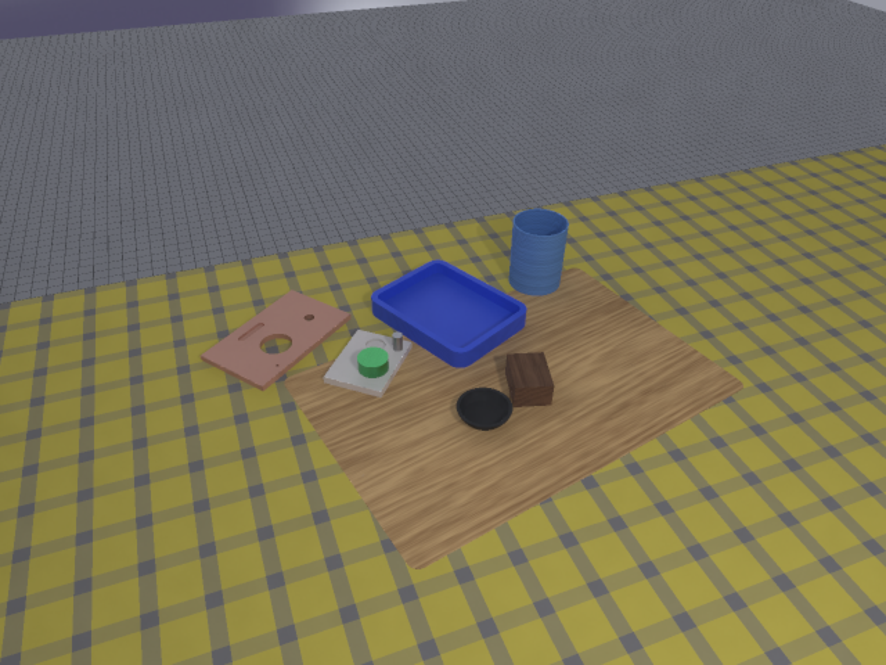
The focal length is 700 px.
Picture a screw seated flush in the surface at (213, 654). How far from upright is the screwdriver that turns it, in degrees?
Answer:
0 degrees
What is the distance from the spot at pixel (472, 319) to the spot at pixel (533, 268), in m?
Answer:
0.118m
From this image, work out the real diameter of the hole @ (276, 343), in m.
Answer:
0.042m
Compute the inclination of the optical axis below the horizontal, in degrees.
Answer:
39 degrees
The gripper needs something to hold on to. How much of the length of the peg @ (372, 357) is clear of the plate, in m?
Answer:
0.018m
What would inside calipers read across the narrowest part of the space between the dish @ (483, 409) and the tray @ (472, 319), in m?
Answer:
0.054m
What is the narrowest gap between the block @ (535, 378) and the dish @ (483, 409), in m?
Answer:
0.006m
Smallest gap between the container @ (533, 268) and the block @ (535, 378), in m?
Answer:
0.164m
